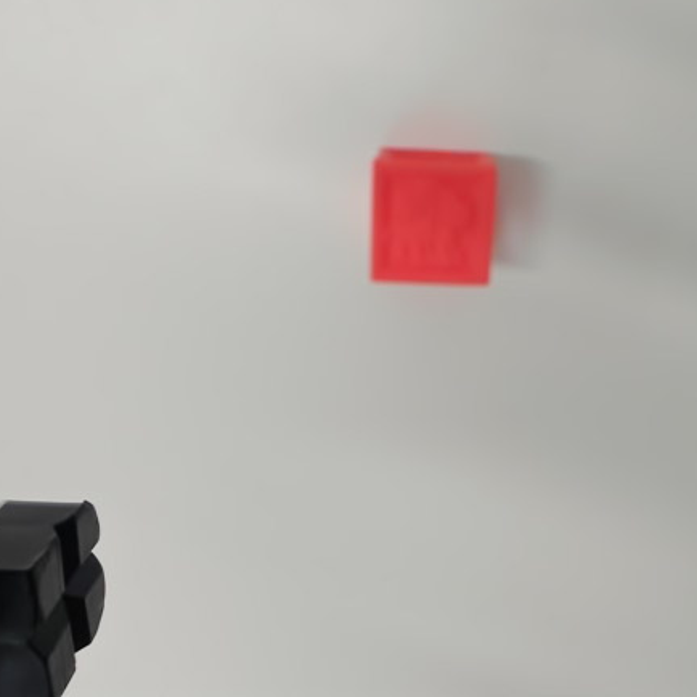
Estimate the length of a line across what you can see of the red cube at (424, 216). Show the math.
Real span ≈ 5.3 cm
Edges: (374, 214), (493, 219)
Apparent span = sqrt((493 - 374)^2 + (219 - 214)^2) = 119 px
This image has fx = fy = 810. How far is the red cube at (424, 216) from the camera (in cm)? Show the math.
Depth = focal length * real span / apparent span = 810 * 5.3 / 119 = 36.1 cm
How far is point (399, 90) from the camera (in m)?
0.392
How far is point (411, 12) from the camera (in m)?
0.382
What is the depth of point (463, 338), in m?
0.426
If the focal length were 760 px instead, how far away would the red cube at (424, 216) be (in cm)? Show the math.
Depth = focal length * real span / apparent span = 760 * 5.3 / 119 = 33.8 cm
